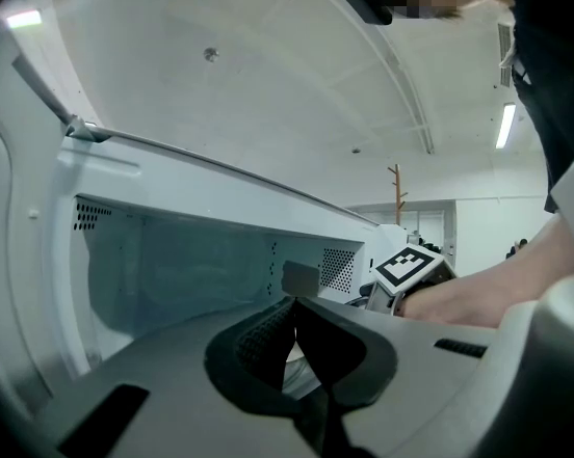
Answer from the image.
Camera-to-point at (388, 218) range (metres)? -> 4.88 m
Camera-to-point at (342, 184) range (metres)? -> 4.70 m
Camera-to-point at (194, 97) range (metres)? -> 2.35 m
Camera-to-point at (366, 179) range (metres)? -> 4.17 m
